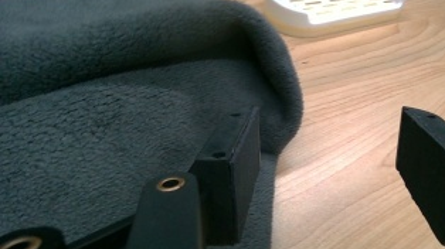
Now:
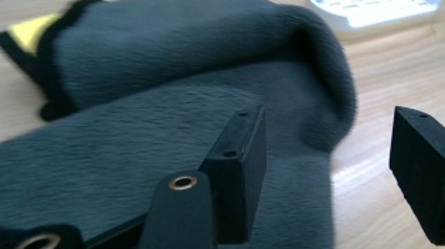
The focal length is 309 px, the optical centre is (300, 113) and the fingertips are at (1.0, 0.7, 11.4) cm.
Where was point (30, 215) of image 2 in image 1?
out of view
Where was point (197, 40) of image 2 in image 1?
[116, 36]
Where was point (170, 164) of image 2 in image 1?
[77, 173]
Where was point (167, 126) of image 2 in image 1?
[76, 131]
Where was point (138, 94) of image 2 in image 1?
[42, 95]
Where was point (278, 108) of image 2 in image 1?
[215, 109]
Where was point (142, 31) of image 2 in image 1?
[56, 25]
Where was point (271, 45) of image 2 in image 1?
[203, 43]
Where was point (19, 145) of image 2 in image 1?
out of view
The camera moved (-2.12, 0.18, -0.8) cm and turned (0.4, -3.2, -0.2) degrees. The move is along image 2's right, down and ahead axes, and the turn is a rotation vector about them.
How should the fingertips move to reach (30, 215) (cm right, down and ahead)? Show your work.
Same point in image 1: out of view, so can't triangulate
Depth ≈ 10.1 cm
Right of the camera = (x - centre x) · depth / focal length = (30 - 300) · 10.1 / 309 = -8.8 cm
Down from the camera = (y - centre y) · depth / focal length = (215 - 113) · 10.1 / 309 = 3.3 cm
Offset = (right, down, depth) - fingertips = (-8.8, 3.3, 10.1) - (1.0, 0.7, 11.4) = (-9.8, 2.6, -1.3) cm
Between the fingers? no
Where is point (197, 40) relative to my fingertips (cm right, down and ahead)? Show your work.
Same point in image 1: (116, 36)
Lens distortion: small
Without the rotation = (116, 36) rotated by (-0.4, 3.2, 0.2) degrees = (139, 40)
Disparity in x = 139 - 197 = -58 px
Pixels from centre = 139 - 300 = -161 px
Depth = (focal length · move right - pixels from centre · move ahead) / disparity = (309 · (-2.12) - (-161) · (-0.8)) / (-58) = (-655.08 - 128.8) / (-58) = -783.88 / (-58) = 13.5 cm
Right of the camera = (x - centre x) · depth / focal length = (197 - 300) · 13.5 / 309 = -4.5 cm
Down from the camera = (y - centre y) · depth / focal length = (40 - 113) · 13.5 / 309 = -3.2 cm
Offset = (right, down, depth) - fingertips = (-4.5, -3.2, 13.5) - (1.0, 0.7, 11.4) = (-5.5, -3.9, 2.1) cm
Between the fingers? no
